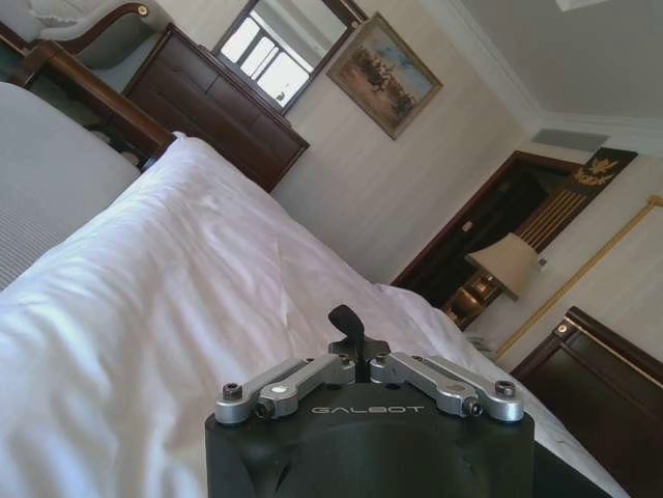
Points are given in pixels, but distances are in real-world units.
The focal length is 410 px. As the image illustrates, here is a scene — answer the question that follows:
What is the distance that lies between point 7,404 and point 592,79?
3525mm

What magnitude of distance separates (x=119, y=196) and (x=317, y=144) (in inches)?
102.54

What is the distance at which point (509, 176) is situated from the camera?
3728mm

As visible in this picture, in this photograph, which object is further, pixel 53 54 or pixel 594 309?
pixel 594 309

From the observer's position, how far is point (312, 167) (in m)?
3.52

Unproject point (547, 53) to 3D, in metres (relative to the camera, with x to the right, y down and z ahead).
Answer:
(1.554, -1.465, 2.949)

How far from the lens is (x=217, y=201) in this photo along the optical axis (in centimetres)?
100.9

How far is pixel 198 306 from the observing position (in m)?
0.54

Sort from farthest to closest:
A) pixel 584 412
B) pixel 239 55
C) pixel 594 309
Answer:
pixel 239 55
pixel 594 309
pixel 584 412

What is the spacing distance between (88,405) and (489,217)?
386.0 centimetres

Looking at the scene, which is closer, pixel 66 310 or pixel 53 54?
pixel 66 310

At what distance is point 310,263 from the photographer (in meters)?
1.14

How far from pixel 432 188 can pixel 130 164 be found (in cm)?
296.4

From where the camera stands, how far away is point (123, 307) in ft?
1.41

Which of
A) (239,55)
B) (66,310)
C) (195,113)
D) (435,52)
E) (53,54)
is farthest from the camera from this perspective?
(435,52)

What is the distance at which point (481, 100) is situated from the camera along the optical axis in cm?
359.6

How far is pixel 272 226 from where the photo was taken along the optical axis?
3.851ft

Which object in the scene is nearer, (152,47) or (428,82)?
(152,47)

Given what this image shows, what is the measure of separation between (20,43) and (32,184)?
203.9cm

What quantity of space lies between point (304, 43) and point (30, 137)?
2592 mm

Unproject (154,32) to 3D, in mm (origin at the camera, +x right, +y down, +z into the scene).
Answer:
(-1161, -1439, 2624)

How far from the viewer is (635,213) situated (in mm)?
2447

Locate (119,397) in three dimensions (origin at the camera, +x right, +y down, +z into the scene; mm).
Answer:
(-174, 116, 329)
